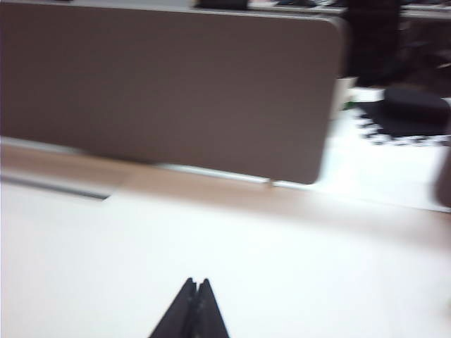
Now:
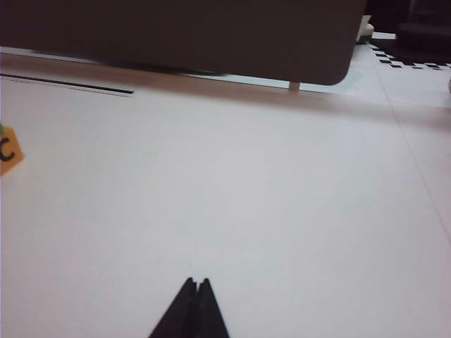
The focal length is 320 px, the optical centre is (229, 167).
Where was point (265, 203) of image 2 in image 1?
out of view
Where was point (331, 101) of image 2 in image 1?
[310, 202]
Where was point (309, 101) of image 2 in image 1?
[285, 203]
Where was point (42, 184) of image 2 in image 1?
out of view
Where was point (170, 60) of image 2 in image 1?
[147, 156]
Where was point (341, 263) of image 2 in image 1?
out of view
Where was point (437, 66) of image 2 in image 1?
[422, 141]
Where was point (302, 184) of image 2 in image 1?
out of view
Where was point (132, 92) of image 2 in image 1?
[105, 198]
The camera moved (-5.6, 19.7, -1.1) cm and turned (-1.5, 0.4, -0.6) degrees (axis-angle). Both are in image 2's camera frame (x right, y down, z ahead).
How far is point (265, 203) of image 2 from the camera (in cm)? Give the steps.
In image 1: out of view, so can't triangulate
Depth by eye ≈ 39.9 cm
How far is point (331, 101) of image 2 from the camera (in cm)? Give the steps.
In image 1: (310, 202)
Lens distortion: small
With the camera's turn undone = (310, 202) rotated by (1.5, -0.4, 0.6) degrees = (307, 194)
Shift in y = 194 - 101 = 93 px
Pixels from centre = 194 - 167 = 27 px
Depth = (focal length · move down - pixels from centre · move ahead) / shift = (320 · 19.7 - 27 · (-1.1)) / 93 = (6304 - (-29.7)) / 93 = 6333.7 / 93 = 68.1 cm
